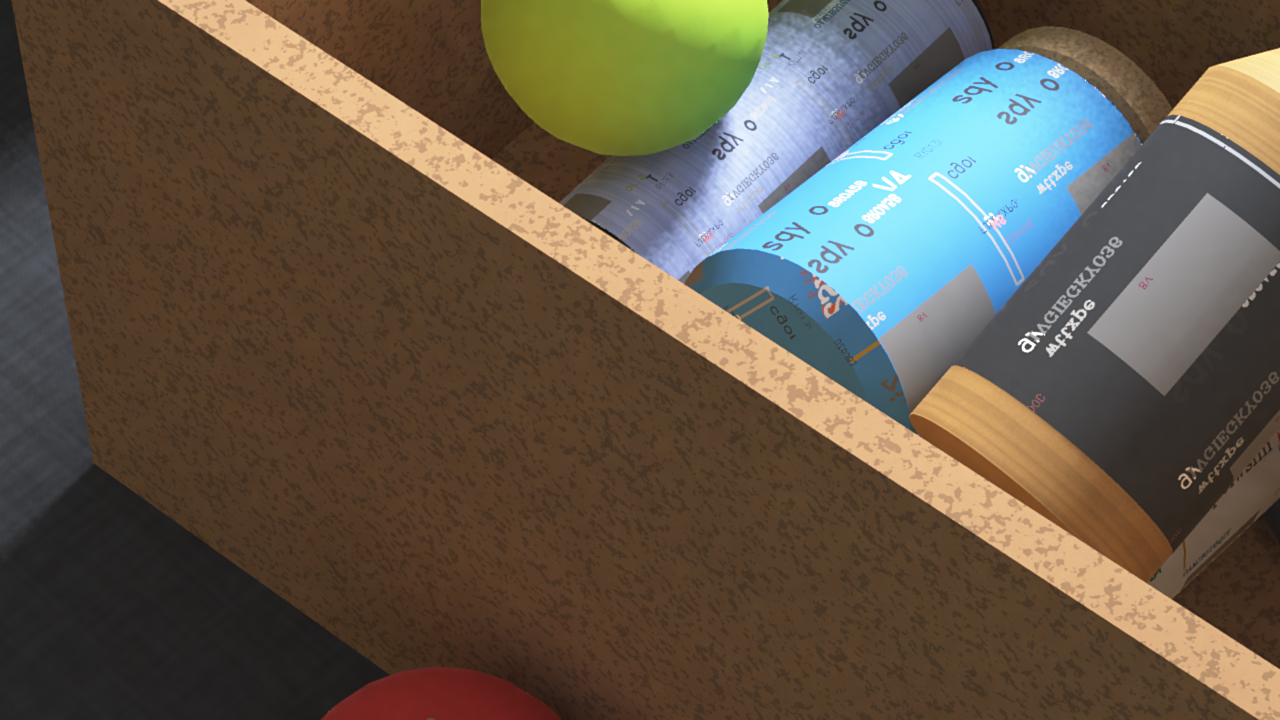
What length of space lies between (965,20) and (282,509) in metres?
0.22

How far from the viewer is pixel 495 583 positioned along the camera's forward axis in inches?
46.16

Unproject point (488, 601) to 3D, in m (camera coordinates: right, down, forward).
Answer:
(-0.037, 0.059, 1.182)

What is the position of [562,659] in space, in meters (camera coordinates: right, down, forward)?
(-0.019, 0.073, 1.174)

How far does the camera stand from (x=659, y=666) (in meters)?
1.14

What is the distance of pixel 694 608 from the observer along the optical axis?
1.11 m

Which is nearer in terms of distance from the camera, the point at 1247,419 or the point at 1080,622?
the point at 1080,622

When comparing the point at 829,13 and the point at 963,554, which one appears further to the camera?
the point at 829,13

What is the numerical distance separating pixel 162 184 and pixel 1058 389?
0.23m

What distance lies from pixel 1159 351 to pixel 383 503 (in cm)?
20.9

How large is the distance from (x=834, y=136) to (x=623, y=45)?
0.271 ft

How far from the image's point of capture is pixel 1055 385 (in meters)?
1.09

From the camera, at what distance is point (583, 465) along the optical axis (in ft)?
3.62

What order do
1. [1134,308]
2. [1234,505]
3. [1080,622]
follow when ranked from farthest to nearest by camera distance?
1. [1234,505]
2. [1134,308]
3. [1080,622]

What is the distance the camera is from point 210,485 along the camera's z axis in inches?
49.26

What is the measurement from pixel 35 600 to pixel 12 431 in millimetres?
57

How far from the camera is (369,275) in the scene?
3.657ft

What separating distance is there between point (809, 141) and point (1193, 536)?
5.63 inches

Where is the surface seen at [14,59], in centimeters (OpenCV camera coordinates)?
(-18.0, -8.6, 138.6)

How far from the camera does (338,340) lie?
3.763ft

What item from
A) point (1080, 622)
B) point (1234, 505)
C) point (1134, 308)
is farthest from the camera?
point (1234, 505)

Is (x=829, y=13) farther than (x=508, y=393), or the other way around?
(x=829, y=13)

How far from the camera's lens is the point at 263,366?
46.62 inches
